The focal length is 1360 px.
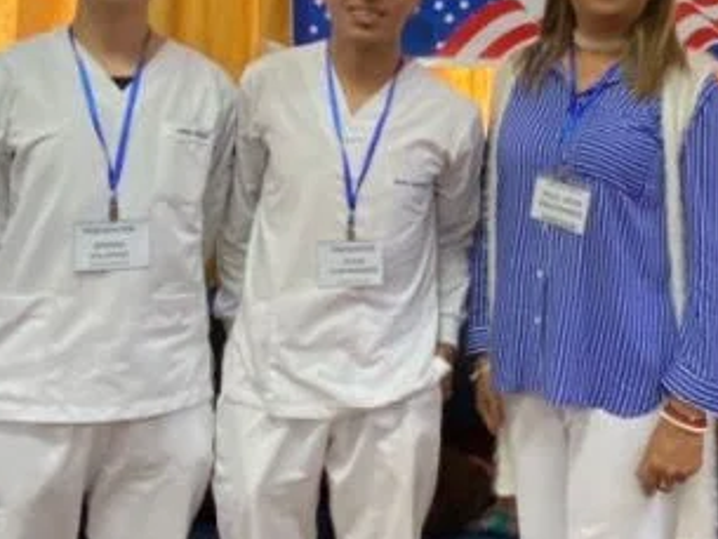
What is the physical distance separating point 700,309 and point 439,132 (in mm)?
542

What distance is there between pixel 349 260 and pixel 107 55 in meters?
0.52

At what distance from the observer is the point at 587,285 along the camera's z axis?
2.09 meters

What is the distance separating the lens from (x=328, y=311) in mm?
2249

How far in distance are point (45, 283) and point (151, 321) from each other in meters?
0.18

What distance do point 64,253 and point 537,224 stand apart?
0.75 m

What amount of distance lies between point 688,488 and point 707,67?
661 millimetres

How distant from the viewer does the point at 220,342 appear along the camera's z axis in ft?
9.38

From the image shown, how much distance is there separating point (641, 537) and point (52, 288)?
1013 mm

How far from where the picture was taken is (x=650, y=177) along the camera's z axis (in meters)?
2.06

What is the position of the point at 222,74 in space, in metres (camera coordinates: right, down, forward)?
(-0.23, -0.34, 2.39)

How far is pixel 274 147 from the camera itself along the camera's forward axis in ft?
7.53

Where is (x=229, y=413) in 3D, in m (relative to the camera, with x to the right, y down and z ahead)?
(-0.22, 0.24, 2.33)

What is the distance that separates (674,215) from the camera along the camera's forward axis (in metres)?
2.06

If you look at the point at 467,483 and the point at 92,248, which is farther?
the point at 467,483

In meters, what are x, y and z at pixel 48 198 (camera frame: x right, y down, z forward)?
(-0.49, -0.11, 2.22)

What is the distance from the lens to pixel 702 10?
315cm

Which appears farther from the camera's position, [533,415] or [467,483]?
[467,483]

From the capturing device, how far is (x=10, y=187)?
2.26m

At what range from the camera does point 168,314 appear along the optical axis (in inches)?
89.6
